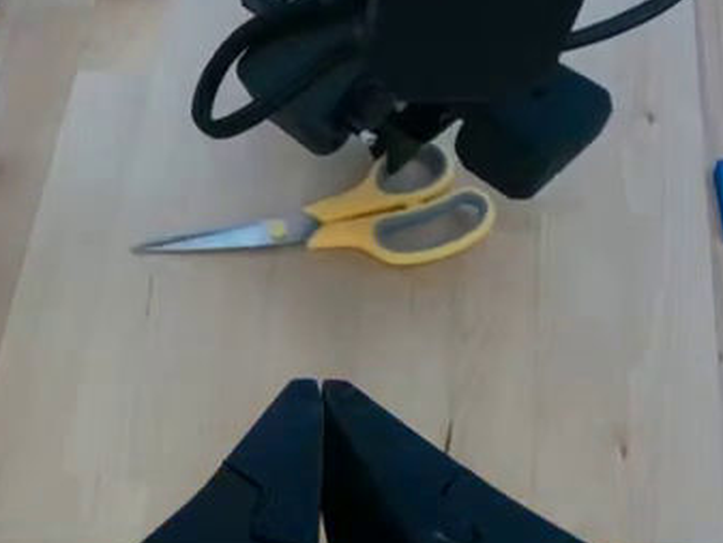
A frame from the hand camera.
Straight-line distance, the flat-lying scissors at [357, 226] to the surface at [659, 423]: 18.5 centimeters.
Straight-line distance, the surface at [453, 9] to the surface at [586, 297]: 22.7 centimeters.
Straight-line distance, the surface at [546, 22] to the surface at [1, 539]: 32.0 centimeters.
